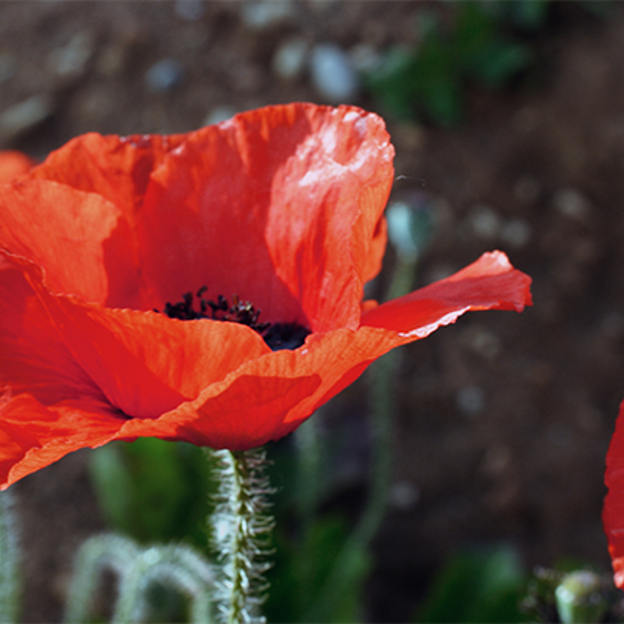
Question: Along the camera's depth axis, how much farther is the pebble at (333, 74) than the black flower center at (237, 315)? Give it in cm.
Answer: about 21.2 centimetres

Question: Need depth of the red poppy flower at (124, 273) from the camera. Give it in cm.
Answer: about 17.1 centimetres

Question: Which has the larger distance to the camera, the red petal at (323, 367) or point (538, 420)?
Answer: point (538, 420)

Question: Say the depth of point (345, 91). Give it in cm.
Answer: about 37.7 centimetres

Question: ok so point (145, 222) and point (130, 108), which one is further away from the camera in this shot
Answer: point (130, 108)

